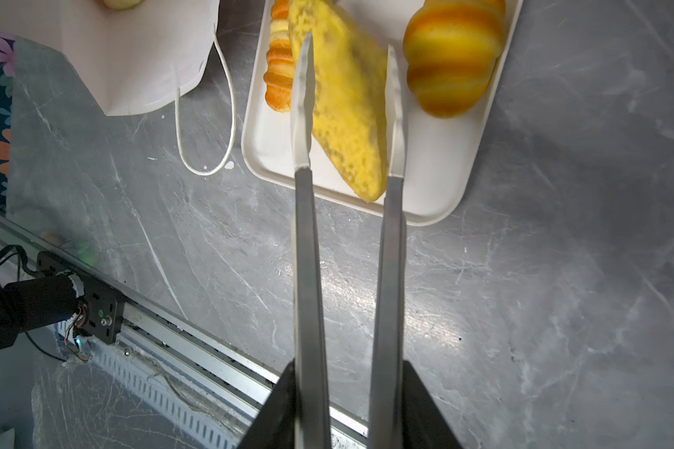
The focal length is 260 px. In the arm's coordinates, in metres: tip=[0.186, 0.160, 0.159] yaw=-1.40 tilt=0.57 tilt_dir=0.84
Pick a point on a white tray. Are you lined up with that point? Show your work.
White tray: at (443, 141)
Spot straight below the gripper: (345, 373)
Offset right in the picture: about 0.029 m
Offset up in the picture: about 0.112 m
Picture right, in the arm's axes = (cos(yaw), sin(yaw)) = (cos(-1.40), sin(-1.40)) = (0.170, -0.985)
Picture up, in the arm's axes = (-sin(yaw), cos(yaw)) = (0.985, 0.170)
Move = offset right * picture right + offset up * picture up = 0.029 * (0.170, -0.985) + 0.112 * (0.985, 0.170) = (0.115, -0.010) m
Goal = tip + move = (0.186, 0.160) + (0.115, -0.010) = (0.301, 0.150) m
Distance to move = sqrt(0.115^2 + (-0.010)^2) = 0.115 m
Lined up (within 0.02 m)? 0.115 >= 0.02, so no
